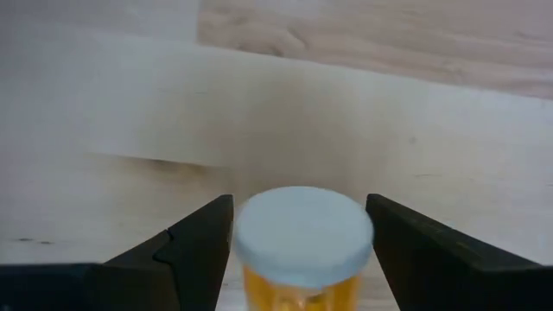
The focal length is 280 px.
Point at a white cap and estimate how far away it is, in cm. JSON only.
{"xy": [304, 227], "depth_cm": 9.2}
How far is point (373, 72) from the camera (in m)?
0.108
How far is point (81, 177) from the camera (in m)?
0.114
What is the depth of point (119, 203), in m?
0.119
